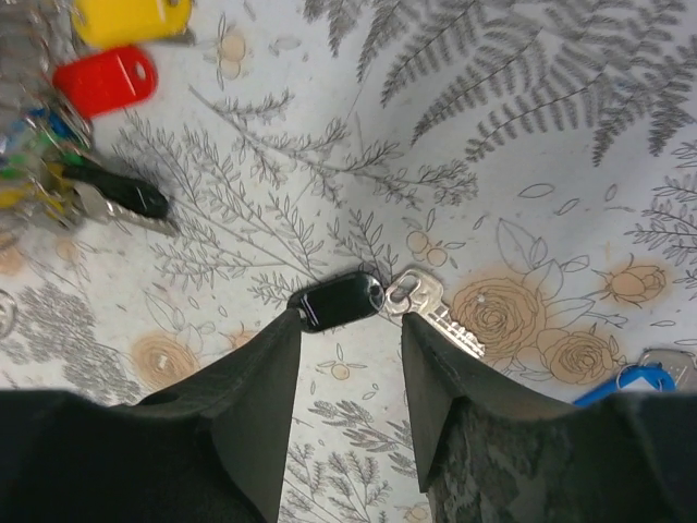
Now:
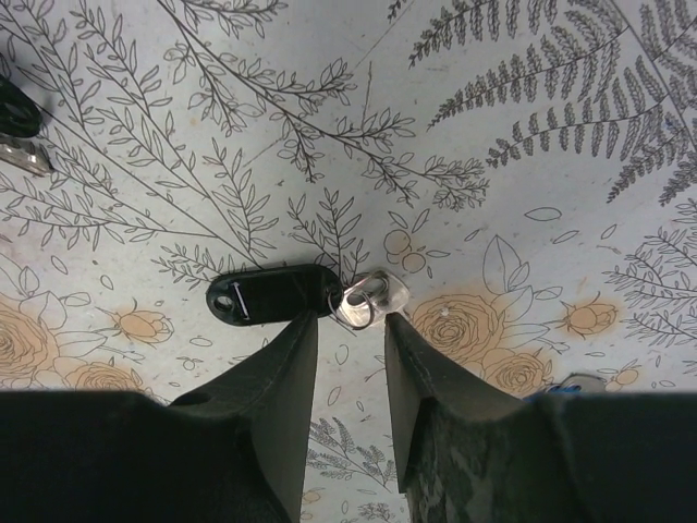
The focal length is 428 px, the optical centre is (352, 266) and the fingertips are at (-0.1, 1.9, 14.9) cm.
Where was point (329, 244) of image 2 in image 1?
[365, 253]
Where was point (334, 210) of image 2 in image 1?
[361, 225]
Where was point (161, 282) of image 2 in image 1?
[256, 306]
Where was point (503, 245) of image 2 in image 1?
[510, 226]
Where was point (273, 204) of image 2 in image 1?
[317, 230]
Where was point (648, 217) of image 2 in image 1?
[646, 170]
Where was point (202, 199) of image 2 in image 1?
[270, 237]
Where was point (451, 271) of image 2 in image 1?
[472, 259]
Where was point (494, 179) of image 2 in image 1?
[479, 171]
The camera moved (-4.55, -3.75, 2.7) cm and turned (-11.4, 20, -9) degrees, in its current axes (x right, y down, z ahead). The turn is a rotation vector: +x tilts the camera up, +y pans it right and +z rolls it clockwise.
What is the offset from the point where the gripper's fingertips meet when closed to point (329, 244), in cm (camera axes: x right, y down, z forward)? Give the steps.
Same point in image 1: (365, 253)
Lens distortion: small
Without the rotation = (365, 253) rotated by (11.4, -20, 9) degrees = (218, 152)
Shift in x = 218 - 329 = -111 px
Pixels from centre = 218 - 352 = -134 px
Depth = (focal length · move right - pixels from centre · move ahead) / shift = (428 · (-4.55) - (-134) · 2.7) / (-111) = (-1947.4 - (-361.8)) / (-111) = -1585.6 / (-111) = 14.3 cm
Right of the camera = (x - centre x) · depth / focal length = (329 - 352) · 14.3 / 428 = -0.8 cm
Down from the camera = (y - centre y) · depth / focal length = (244 - 266) · 14.3 / 428 = -0.7 cm
From the fingertips = (right, down, depth) - fingertips = (-0.8, -0.7, 14.3) - (-0.1, 1.9, 14.9) = (-0.7, -2.6, -0.6) cm
If I closed now, would that point be between the fingertips? no
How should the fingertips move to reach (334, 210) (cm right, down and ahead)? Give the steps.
Same point in image 1: (361, 225)
Lens distortion: small
Without the rotation = (361, 225) rotated by (11.4, -20, 9) degrees = (218, 120)
Shift in x = 218 - 334 = -116 px
Pixels from centre = 218 - 352 = -134 px
Depth = (focal length · move right - pixels from centre · move ahead) / shift = (428 · (-4.55) - (-134) · 2.7) / (-116) = (-1947.4 - (-361.8)) / (-116) = -1585.6 / (-116) = 13.7 cm
Right of the camera = (x - centre x) · depth / focal length = (334 - 352) · 13.7 / 428 = -0.6 cm
Down from the camera = (y - centre y) · depth / focal length = (210 - 266) · 13.7 / 428 = -1.8 cm
From the fingertips = (right, down, depth) - fingertips = (-0.6, -1.8, 13.7) - (-0.1, 1.9, 14.9) = (-0.5, -3.7, -1.2) cm
If I closed now, would that point be between the fingertips? no
